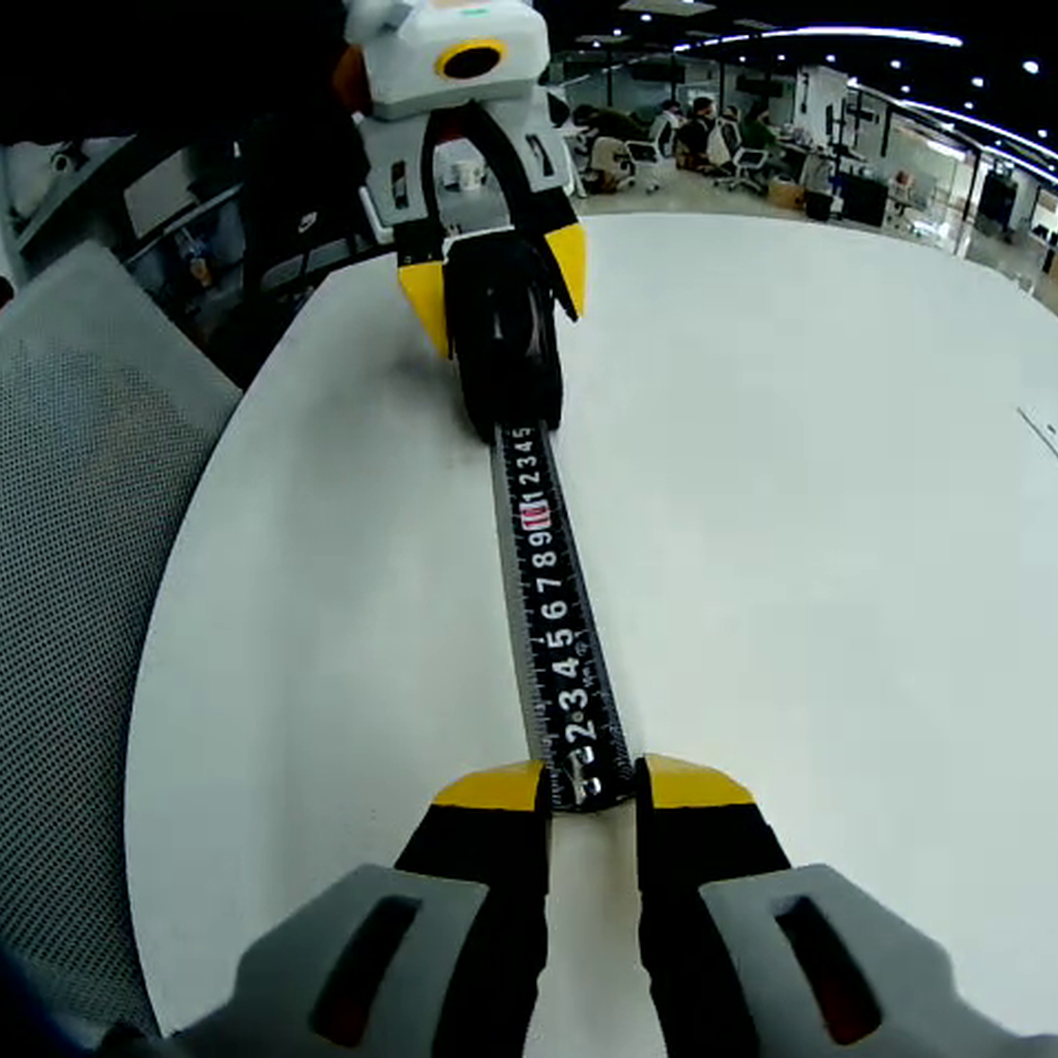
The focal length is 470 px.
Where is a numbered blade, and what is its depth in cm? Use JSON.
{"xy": [577, 738], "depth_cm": 12.0}
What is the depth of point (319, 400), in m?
0.26
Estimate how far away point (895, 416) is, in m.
0.22
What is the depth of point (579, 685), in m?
0.13
